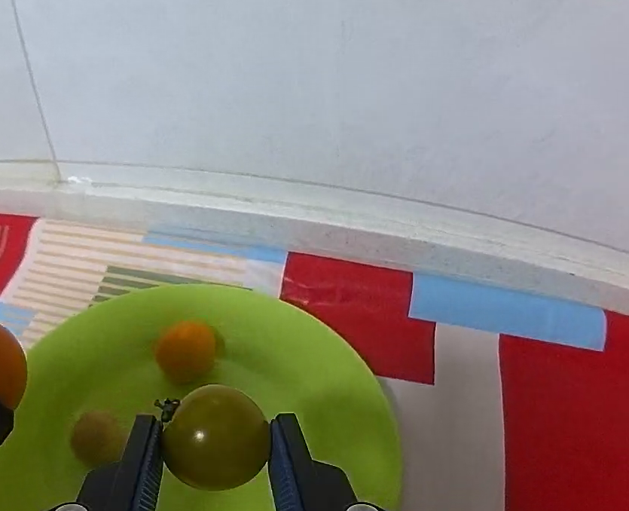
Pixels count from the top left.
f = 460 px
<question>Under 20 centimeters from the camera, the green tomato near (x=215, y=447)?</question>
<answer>Yes</answer>
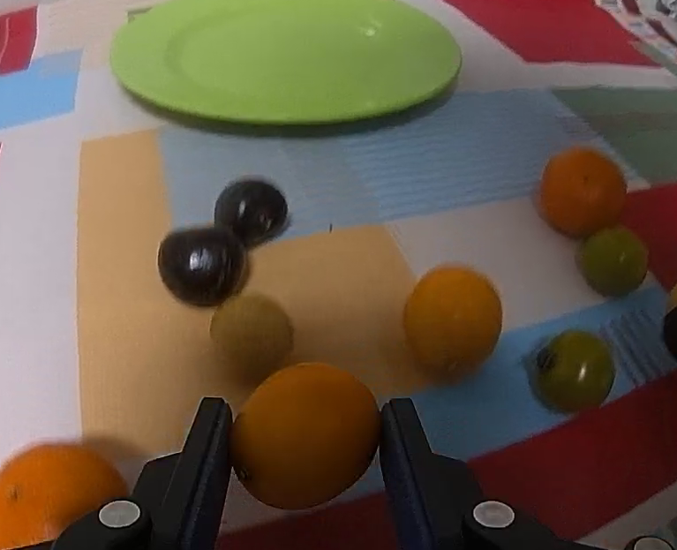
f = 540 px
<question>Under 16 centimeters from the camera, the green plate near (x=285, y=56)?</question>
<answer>No</answer>
